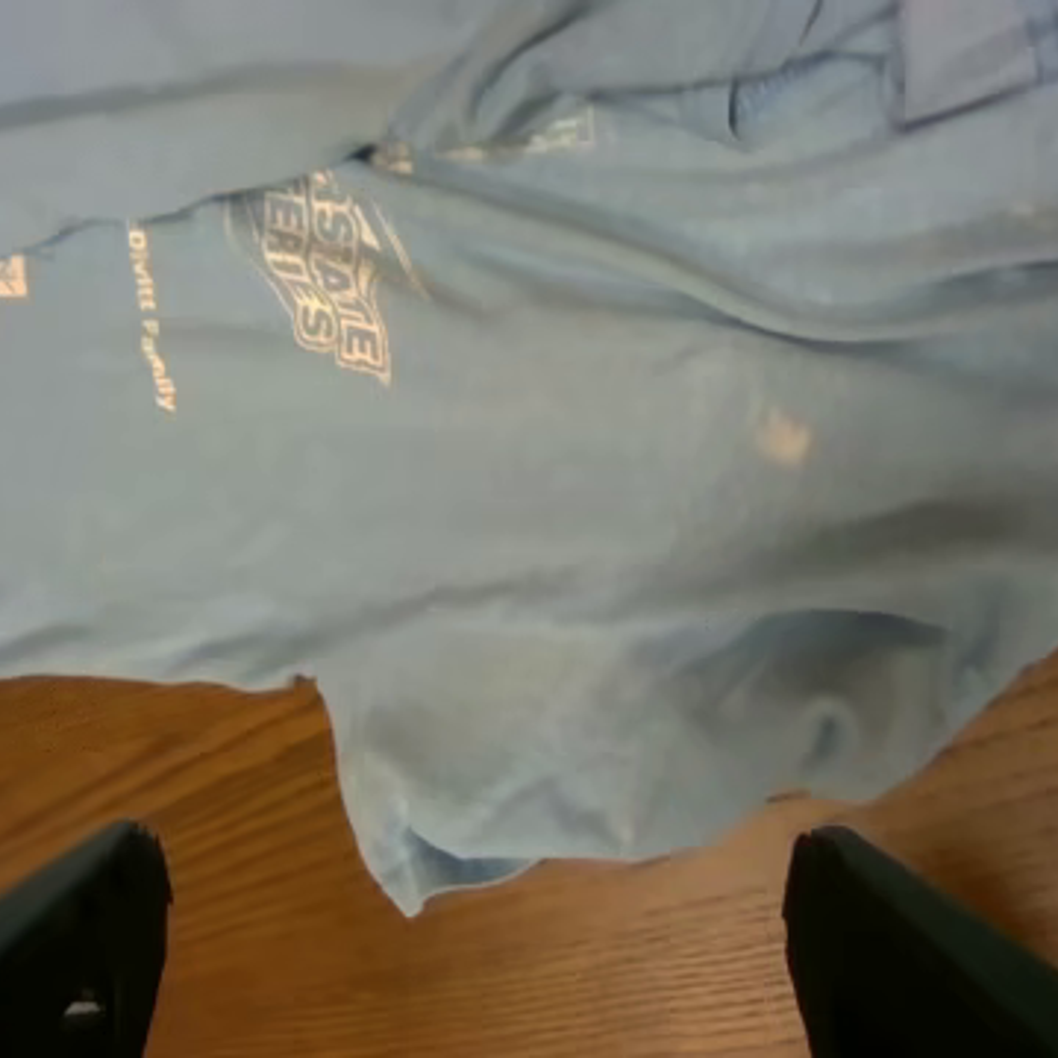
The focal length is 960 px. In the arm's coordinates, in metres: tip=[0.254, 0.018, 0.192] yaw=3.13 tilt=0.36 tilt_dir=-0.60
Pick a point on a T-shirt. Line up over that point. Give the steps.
T-shirt: at (621, 430)
Where the gripper would land: (679, 496)
Offset right in the image ~ -0.017 m
Offset up in the image ~ 0.019 m
Image right, in the arm's axes = (cos(yaw), sin(yaw)) = (cos(3.13), sin(3.13)) = (-1.000, 0.012)
Image up, in the arm's axes = (-sin(yaw), cos(yaw)) = (-0.012, -1.000)
Move = offset right * image right + offset up * image up = -0.017 * (-1.000, 0.012) + 0.019 * (-0.012, -1.000) = (0.017, -0.019) m
Target = tip + move = (0.254, 0.018) + (0.017, -0.019) = (0.271, -0.001) m
Length of the move = sqrt(0.017**2 + (-0.019)**2) = 0.025 m
Lined up already (within 0.02 m)? 0.025 >= 0.02, so no
